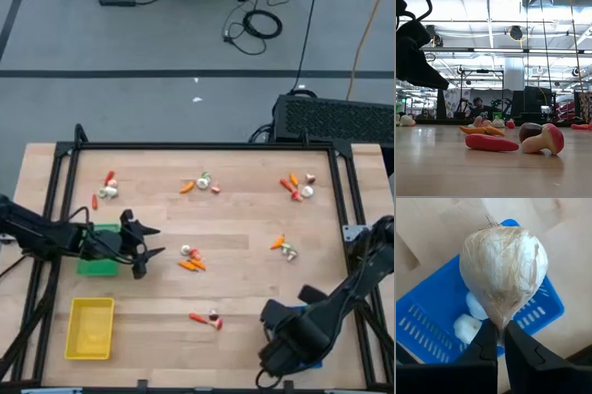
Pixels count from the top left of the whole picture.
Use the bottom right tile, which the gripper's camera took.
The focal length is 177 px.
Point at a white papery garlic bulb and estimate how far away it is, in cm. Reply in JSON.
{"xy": [502, 266], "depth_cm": 8.9}
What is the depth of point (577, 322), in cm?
26.7
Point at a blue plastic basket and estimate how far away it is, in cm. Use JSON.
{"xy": [429, 328], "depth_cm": 21.3}
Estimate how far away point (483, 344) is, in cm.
7.3
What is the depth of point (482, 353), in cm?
6.5
